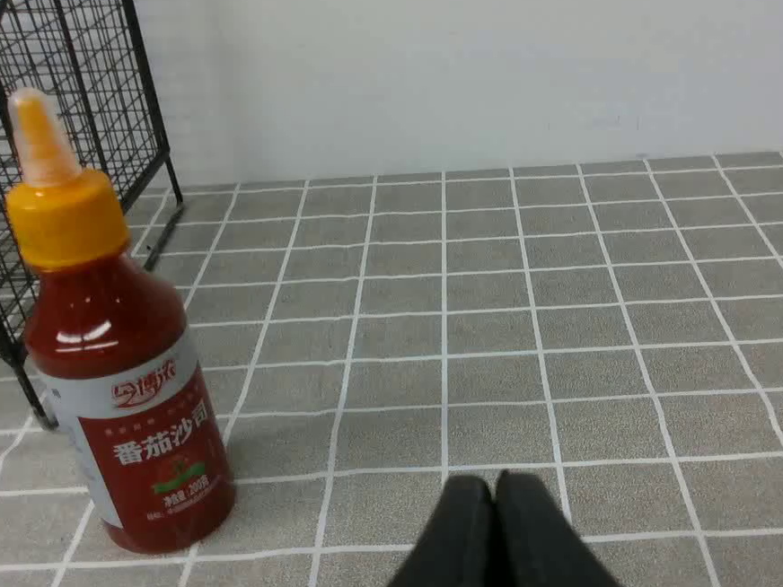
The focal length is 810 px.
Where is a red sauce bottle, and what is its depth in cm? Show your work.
Position in the image: (130, 391)
Opposite edges: (25, 89), (179, 549)
Size in pixels = sqrt((179 - 25)^2 + (549 - 89)^2) = 485 px
Real size ≈ 17.6 cm
Distance from the camera = focal length * real size / size in pixels = 810 * 17.6 / 485 = 29.4 cm
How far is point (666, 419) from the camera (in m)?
0.366
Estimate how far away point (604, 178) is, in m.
0.567
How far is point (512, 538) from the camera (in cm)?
9.4
